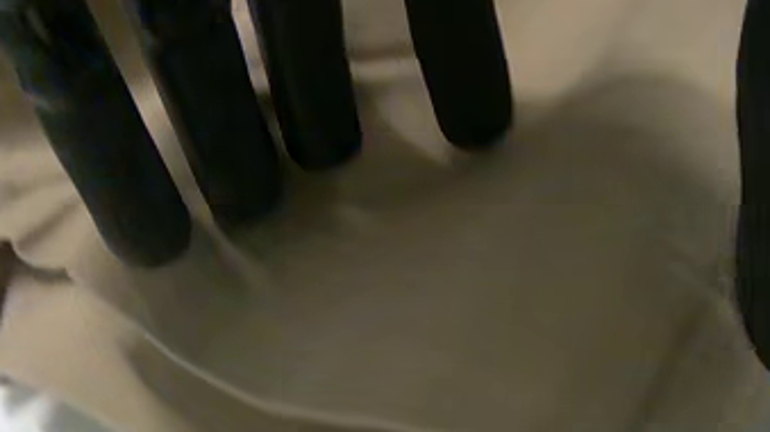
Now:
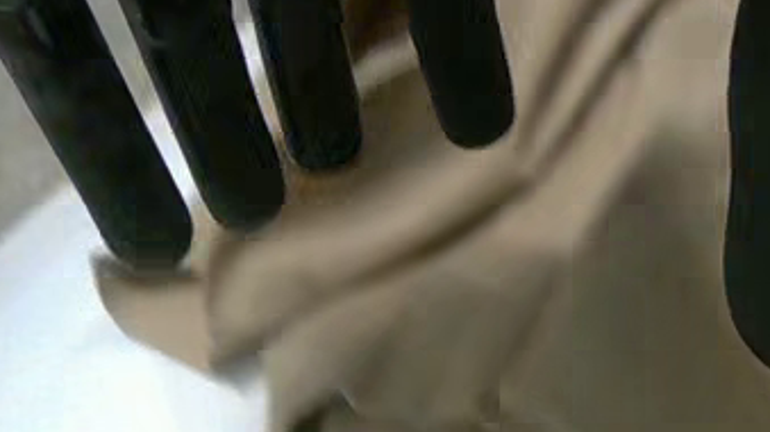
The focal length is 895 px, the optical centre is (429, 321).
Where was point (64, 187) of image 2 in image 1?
out of view
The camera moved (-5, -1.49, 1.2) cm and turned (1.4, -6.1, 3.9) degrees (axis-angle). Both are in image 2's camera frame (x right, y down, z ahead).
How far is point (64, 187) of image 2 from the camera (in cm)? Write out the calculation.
In image 1: out of view, so can't triangulate
Depth by eye ≈ 66.2 cm
